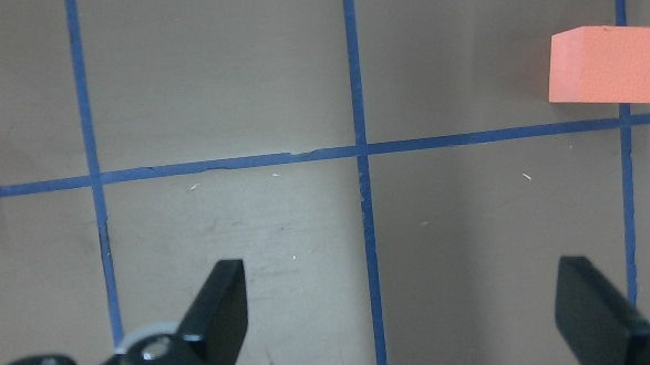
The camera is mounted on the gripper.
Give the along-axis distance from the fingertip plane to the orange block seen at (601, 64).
approx. 26.2 cm
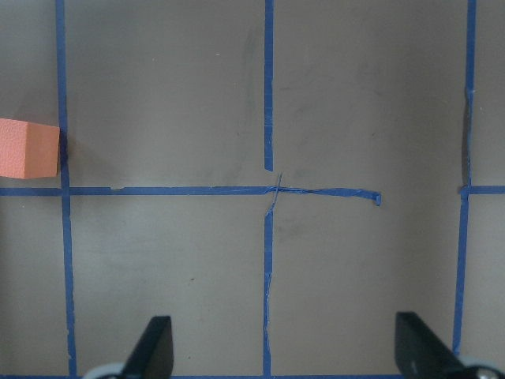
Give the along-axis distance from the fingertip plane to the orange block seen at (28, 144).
approx. 21.9 cm
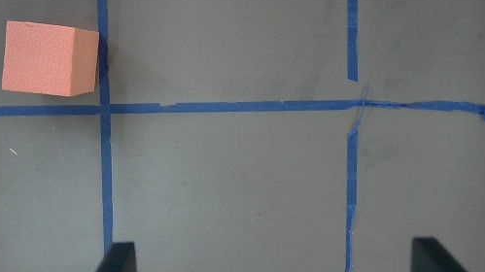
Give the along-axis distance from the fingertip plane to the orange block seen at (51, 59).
approx. 21.9 cm
